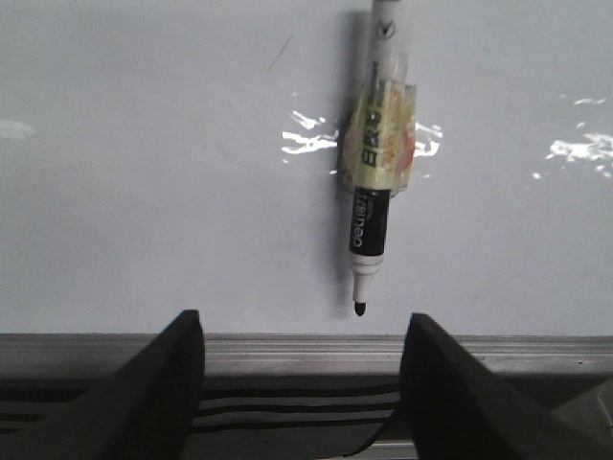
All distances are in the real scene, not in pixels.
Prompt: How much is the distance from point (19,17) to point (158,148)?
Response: 66 mm

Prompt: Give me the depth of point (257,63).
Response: 187 mm

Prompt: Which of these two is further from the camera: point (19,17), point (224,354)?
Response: point (224,354)

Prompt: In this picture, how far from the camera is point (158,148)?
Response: 189 mm

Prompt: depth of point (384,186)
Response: 180 mm

